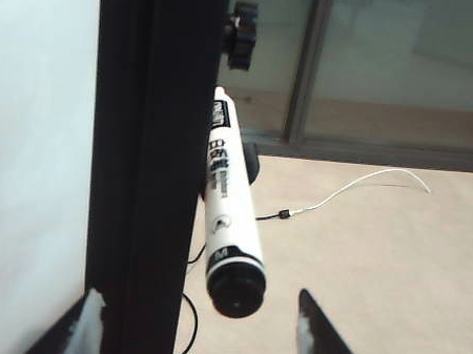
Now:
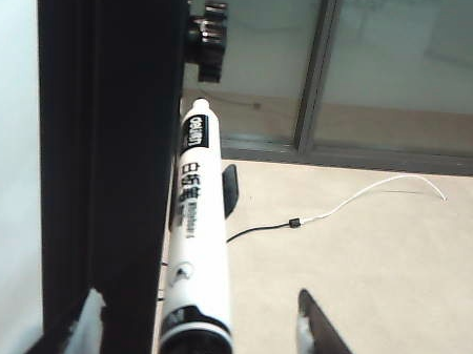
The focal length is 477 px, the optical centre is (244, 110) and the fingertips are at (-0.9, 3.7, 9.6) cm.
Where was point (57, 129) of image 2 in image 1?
[111, 110]
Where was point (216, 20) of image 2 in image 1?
[247, 17]
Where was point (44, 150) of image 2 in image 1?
[97, 130]
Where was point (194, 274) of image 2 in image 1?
[232, 223]
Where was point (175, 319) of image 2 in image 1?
[220, 255]
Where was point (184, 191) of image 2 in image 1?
[214, 162]
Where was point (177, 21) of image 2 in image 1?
[219, 18]
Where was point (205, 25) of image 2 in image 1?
[238, 22]
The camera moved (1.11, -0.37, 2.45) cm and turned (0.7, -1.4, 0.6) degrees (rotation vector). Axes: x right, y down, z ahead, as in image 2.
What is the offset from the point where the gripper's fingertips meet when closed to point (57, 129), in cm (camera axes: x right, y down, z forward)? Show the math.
In image 1: (111, 110)
Lens distortion: small
With the camera's turn undone = (111, 110) rotated by (-0.7, 1.4, -0.6) degrees = (124, 117)
Shift in x = 124 - 57 = 67 px
Pixels from centre = 124 - 244 = -120 px
Depth = (focal length × move right - pixels from centre × move ahead) / shift = (477 × 1.11 - (-120) × 2.45) / 67 = (529.47 - (-294)) / 67 = 823.47 / 67 = 12.3 cm
Right of the camera = (x - centre x) × depth / focal length = (57 - 244) × 12.3 / 477 = -4.8 cm
Down from the camera = (y - centre y) × depth / focal length = (129 - 110) × 12.3 / 477 = 0.5 cm
Offset = (right, down, depth) - fingertips = (-4.8, 0.5, 12.3) - (-0.9, 3.7, 9.6) = (-3.9, -3.2, 2.7) cm
Between the fingers? no
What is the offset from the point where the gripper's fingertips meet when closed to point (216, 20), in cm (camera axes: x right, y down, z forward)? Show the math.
In image 1: (247, 17)
Lens distortion: small
With the camera's turn undone = (247, 17) rotated by (-0.7, 1.4, -0.6) degrees = (258, 23)
Shift in x = 258 - 216 = 42 px
Pixels from centre = 258 - 244 = 14 px
Depth = (focal length × move right - pixels from centre × move ahead) / shift = (477 × 1.11 - 14 × 2.45) / 42 = (529.47 - 34.3) / 42 = 495.17 / 42 = 11.8 cm
Right of the camera = (x - centre x) × depth / focal length = (216 - 244) × 11.8 / 477 = -0.7 cm
Down from the camera = (y - centre y) × depth / focal length = (20 - 110) × 11.8 / 477 = -2.2 cm
Offset = (right, down, depth) - fingertips = (-0.7, -2.2, 11.8) - (-0.9, 3.7, 9.6) = (0.2, -5.9, 2.2) cm
Between the fingers? no
